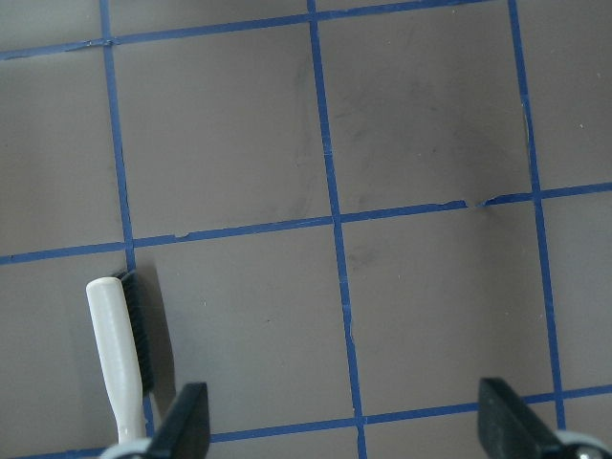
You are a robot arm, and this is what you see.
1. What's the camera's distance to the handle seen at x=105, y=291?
Approx. 46.3 cm
